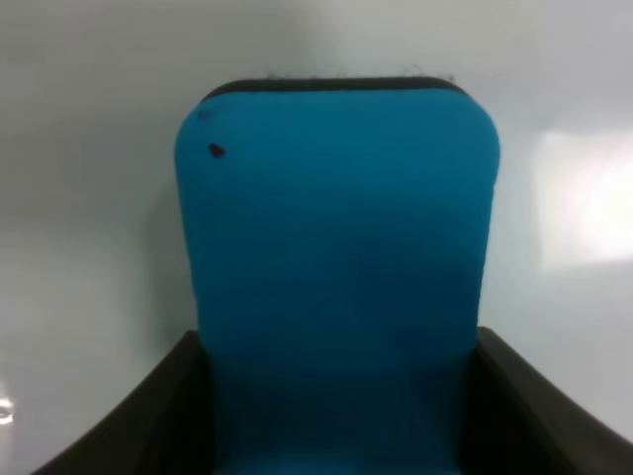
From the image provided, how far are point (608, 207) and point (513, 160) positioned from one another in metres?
0.03

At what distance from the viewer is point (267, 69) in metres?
0.16

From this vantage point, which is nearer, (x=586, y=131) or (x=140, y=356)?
(x=586, y=131)

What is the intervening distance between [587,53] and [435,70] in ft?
0.13

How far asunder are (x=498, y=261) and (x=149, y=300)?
0.339ft

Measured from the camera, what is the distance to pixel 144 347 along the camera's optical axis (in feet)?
0.60

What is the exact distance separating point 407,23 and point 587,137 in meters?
0.06

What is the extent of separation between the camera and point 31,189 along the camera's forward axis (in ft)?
0.56

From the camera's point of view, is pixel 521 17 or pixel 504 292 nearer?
pixel 521 17

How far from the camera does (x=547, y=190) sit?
0.17 meters

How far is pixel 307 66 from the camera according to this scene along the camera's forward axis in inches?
6.23

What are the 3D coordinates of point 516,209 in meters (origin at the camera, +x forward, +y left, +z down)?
(0.169, -0.057, -0.009)

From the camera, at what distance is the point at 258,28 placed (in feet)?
0.51

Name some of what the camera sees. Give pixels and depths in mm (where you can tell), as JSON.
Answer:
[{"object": "white board", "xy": [89, 149], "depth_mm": 167}, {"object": "eraser", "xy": [336, 256]}]

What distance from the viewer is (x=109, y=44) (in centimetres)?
16.1

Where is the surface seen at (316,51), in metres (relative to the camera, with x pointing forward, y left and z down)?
(0.157, -0.001, -0.050)

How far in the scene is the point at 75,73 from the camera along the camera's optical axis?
6.41 inches
